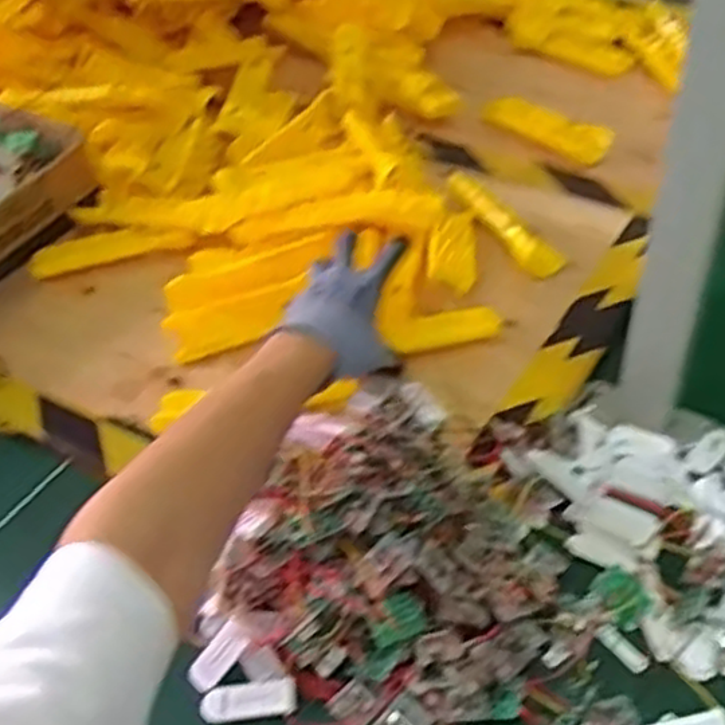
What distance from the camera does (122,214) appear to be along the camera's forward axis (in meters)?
0.904

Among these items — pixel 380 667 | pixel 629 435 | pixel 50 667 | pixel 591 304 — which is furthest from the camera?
pixel 591 304

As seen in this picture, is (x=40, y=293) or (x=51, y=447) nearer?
(x=51, y=447)

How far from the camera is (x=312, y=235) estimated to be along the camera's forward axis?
0.826 m

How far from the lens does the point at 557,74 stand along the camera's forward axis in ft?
3.643

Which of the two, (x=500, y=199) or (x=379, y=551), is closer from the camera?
(x=379, y=551)

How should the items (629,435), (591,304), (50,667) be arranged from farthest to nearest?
(591,304), (629,435), (50,667)

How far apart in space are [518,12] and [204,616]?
881mm

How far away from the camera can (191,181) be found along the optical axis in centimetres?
93.6

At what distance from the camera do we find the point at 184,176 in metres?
0.937

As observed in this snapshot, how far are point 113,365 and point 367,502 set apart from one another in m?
0.320

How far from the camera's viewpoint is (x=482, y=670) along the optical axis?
1.748ft

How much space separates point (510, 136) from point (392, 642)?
2.144ft

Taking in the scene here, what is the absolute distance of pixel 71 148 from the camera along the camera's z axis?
0.892 metres

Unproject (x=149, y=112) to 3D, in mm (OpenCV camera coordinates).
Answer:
(-240, -283, 985)

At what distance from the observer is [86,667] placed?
33.3cm

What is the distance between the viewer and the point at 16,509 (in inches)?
26.84

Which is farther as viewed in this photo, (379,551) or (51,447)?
(51,447)

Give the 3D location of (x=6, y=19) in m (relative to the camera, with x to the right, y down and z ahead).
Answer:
(-0.415, -0.399, 1.016)

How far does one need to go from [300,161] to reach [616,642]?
0.580 metres

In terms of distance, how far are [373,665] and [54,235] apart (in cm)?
57.9

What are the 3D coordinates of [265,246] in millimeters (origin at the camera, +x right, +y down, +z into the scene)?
(-94, -112, 836)

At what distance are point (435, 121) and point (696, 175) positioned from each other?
541 millimetres
